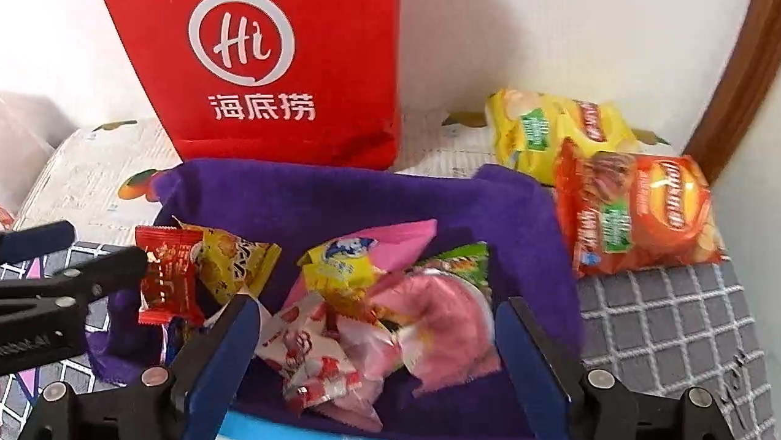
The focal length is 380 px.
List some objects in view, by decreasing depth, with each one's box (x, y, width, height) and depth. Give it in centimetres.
1. yellow chip bag: [487, 89, 152, 97]; 32.6 cm
2. red chip bag: [556, 141, 166, 136]; 26.9 cm
3. yellow snack packet: [176, 219, 105, 86]; 25.7 cm
4. green snack packet: [416, 242, 75, 59]; 24.1 cm
5. yellow snack packet: [299, 237, 87, 86]; 22.4 cm
6. pink snack packet: [371, 269, 130, 127]; 18.5 cm

